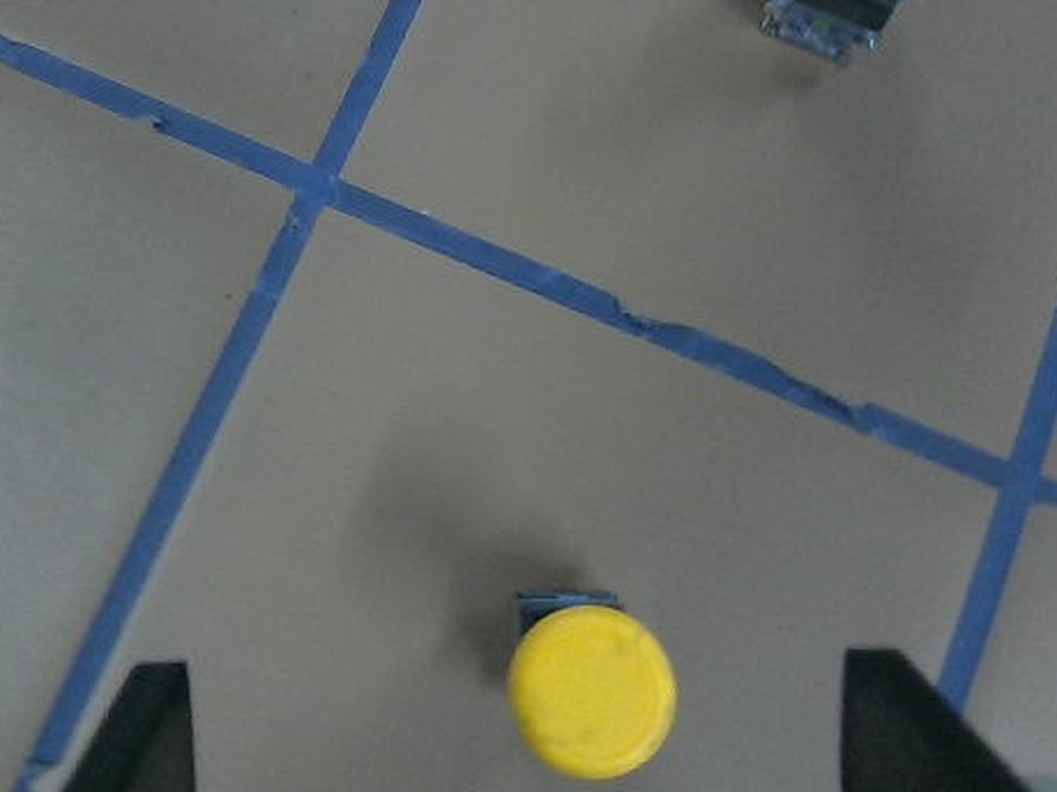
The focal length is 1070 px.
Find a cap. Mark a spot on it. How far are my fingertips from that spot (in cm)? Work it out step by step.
Where the fingertips would meet: pixel (509, 680), depth ~ 16.0 cm
Cap: pixel (592, 684), depth ~ 25.1 cm
Ahead = object depth - fingertip depth = 25.1 - 16.0 = 9.1 cm
Right of the fingertips ~ 2.6 cm
Down from the fingertips ~ 3.4 cm
Distance = sqrt(ahead**2 + right**2 + down**2) = sqrt(9.1**2 + 2.6**2 + 3.4**2) = 10.1 cm
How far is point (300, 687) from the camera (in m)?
0.326
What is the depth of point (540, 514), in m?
0.334
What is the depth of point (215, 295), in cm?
34.9
